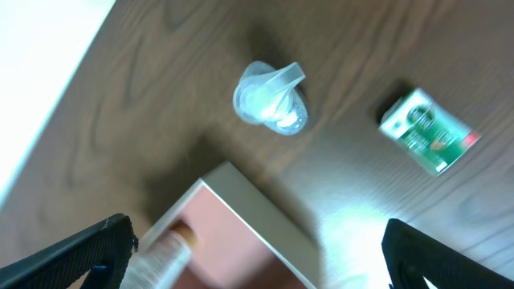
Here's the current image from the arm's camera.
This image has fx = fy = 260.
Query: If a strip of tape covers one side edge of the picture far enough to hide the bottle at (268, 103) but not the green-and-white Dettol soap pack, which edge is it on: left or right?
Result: left
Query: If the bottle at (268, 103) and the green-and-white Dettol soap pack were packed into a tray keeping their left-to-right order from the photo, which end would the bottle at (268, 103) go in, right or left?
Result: left
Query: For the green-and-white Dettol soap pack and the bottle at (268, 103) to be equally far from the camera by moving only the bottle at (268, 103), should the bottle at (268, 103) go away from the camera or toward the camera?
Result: away from the camera
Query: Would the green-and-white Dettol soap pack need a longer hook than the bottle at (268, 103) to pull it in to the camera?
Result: yes
